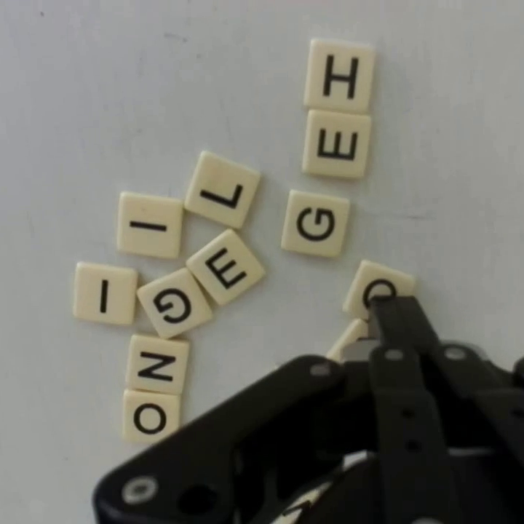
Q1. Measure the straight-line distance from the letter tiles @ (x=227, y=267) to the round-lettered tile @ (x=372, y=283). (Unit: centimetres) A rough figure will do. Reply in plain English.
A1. Straight-line distance, the letter tiles @ (x=227, y=267) to the round-lettered tile @ (x=372, y=283): 5 cm.

